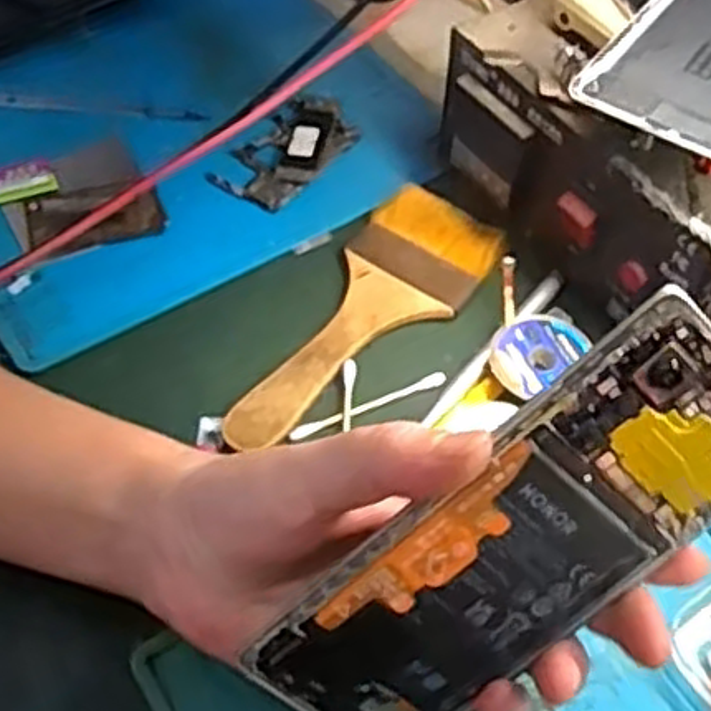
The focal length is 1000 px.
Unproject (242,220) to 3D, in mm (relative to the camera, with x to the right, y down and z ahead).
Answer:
(-54, -65, 482)

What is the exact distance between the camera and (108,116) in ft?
1.717

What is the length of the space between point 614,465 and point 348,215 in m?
0.249

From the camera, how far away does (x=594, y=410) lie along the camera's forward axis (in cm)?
26.0

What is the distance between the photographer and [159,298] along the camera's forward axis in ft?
1.491

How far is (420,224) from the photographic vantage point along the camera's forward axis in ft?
1.563

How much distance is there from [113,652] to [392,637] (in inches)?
4.71

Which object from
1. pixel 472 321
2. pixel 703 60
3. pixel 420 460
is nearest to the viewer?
pixel 420 460

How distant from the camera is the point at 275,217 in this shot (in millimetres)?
483

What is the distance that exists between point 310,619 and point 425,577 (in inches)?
1.35

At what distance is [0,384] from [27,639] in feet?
0.293

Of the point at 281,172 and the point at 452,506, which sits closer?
the point at 452,506

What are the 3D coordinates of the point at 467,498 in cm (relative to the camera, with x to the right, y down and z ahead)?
(3.0, 3.8, 26.7)

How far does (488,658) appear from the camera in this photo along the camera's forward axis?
11.69 inches

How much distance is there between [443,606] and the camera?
0.283 metres

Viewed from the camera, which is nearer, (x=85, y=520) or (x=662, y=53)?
(x=85, y=520)

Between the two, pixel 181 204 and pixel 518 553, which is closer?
pixel 518 553

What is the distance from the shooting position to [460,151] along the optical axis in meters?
0.467

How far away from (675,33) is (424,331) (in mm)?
163

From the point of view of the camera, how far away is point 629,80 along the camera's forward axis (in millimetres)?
379

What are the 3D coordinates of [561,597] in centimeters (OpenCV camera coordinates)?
(6.0, 7.0, 28.9)

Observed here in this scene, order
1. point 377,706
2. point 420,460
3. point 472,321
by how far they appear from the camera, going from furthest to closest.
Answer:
1. point 472,321
2. point 377,706
3. point 420,460

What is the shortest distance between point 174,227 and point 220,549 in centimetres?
22.0
